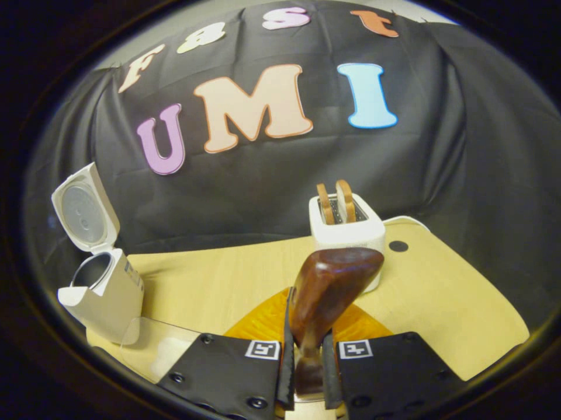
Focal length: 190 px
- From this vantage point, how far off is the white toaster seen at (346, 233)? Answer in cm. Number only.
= 27.9
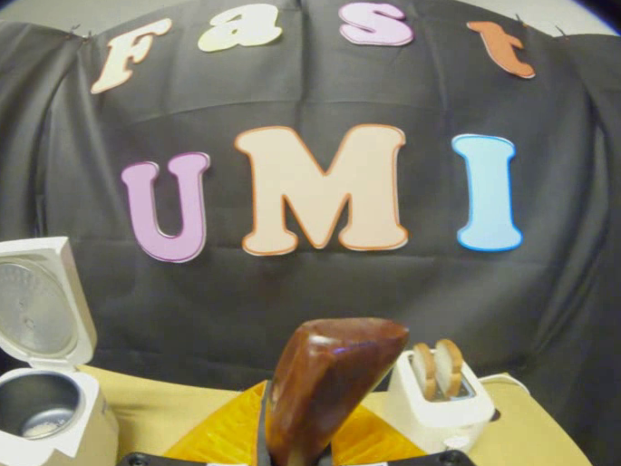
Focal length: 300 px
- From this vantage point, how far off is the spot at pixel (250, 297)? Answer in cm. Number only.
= 67.4
